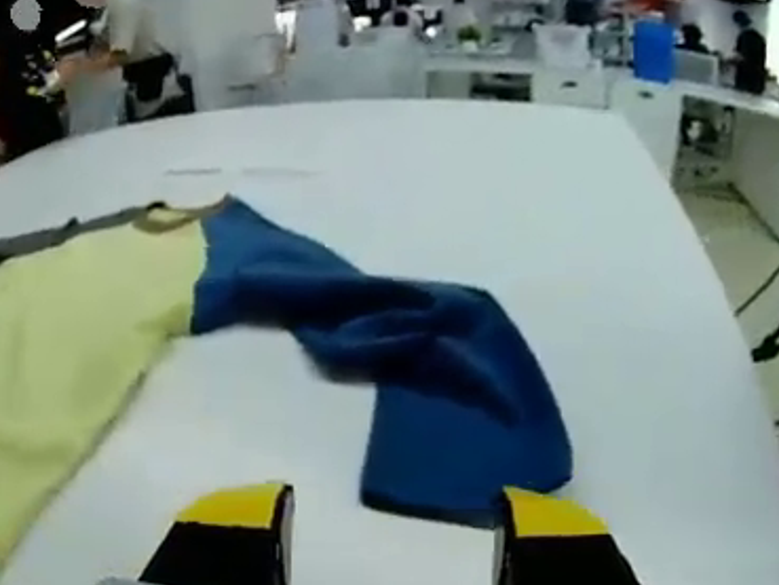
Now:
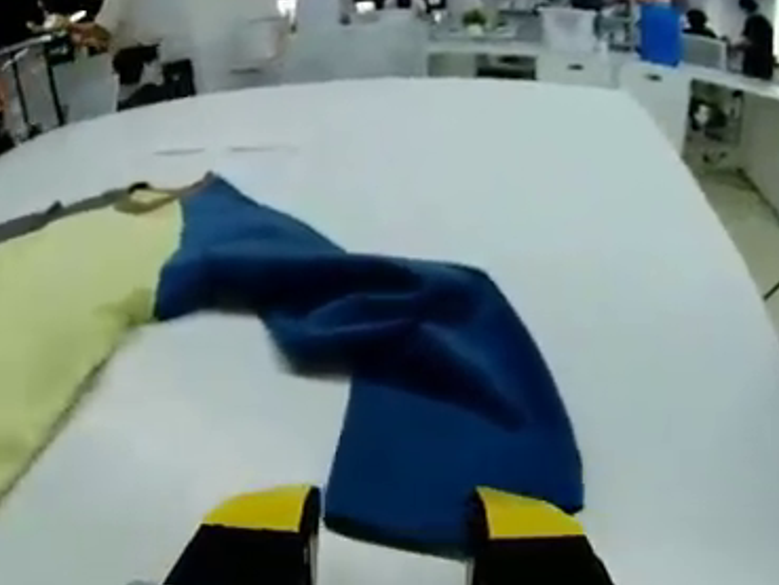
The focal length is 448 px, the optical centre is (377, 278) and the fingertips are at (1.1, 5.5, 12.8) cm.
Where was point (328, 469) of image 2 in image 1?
[361, 461]
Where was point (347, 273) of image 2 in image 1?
[367, 293]
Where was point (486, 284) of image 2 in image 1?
[489, 302]
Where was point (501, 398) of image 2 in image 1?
[502, 398]
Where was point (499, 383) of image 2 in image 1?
[501, 386]
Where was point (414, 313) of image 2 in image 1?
[429, 328]
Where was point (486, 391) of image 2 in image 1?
[491, 394]
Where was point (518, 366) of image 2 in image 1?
[516, 372]
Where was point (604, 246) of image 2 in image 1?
[592, 265]
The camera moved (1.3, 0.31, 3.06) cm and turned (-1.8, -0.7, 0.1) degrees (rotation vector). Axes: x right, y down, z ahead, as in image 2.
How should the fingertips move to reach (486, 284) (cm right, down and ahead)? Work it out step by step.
In image 1: (489, 302)
Lens distortion: too large to triangulate
Depth by eye ≈ 20.1 cm
Right of the camera = (x - centre x) * depth / focal length = (486 - 377) * 20.1 / 448 = 4.9 cm
Down from the camera = (y - centre y) * depth / focal length = (284 - 278) * 20.1 / 448 = 0.3 cm
From the fingertips = (right, down, depth) - fingertips = (4.9, 0.3, 20.1) - (1.1, 5.5, 12.8) = (3.8, -5.2, 7.3) cm
Would closing now pinch that exact spot? no
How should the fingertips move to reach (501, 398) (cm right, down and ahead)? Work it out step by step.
In image 1: (502, 398)
Lens distortion: too large to triangulate
Depth by eye ≈ 15.6 cm
Right of the camera ≈ 4.5 cm
Down from the camera ≈ 4.4 cm
From the fingertips = (right, down, depth) - fingertips = (4.5, 4.4, 15.6) - (1.1, 5.5, 12.8) = (3.4, -1.1, 2.8) cm
Would closing now pinch that exact spot? no
